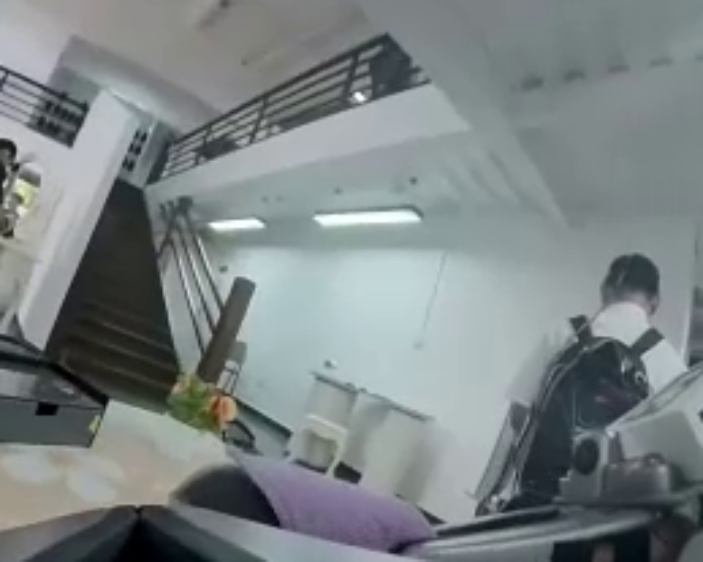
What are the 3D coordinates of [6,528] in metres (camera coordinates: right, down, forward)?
(-0.240, 0.198, 0.204)

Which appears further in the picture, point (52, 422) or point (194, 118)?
point (194, 118)

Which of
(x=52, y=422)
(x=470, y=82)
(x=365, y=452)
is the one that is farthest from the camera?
(x=365, y=452)

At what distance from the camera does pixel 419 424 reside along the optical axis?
321.5 cm

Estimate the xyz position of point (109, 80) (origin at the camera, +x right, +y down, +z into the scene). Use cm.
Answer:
(-325.9, -315.0, 509.2)

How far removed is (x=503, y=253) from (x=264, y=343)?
8.164 ft

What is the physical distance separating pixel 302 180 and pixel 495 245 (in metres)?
1.783

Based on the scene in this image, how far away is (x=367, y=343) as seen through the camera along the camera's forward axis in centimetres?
391.8

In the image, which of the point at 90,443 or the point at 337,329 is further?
the point at 337,329

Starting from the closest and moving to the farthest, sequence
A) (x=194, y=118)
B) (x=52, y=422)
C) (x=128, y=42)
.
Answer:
(x=52, y=422) → (x=128, y=42) → (x=194, y=118)

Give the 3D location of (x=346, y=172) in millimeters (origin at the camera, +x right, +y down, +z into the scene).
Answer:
(-16, -928, 3701)

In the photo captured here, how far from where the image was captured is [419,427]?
321.3 cm

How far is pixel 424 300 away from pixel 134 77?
5132 mm

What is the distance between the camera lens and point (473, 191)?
144.91 inches

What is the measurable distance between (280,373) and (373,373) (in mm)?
1022

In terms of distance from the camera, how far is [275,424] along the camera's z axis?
4.029 m

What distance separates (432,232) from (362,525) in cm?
395.6

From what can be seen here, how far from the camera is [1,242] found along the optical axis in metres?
2.015

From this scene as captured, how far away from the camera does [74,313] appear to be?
2370 mm

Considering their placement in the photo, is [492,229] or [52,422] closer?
[52,422]

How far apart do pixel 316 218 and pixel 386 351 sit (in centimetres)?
153.3

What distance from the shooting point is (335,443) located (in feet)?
10.377

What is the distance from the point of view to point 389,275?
409.8cm
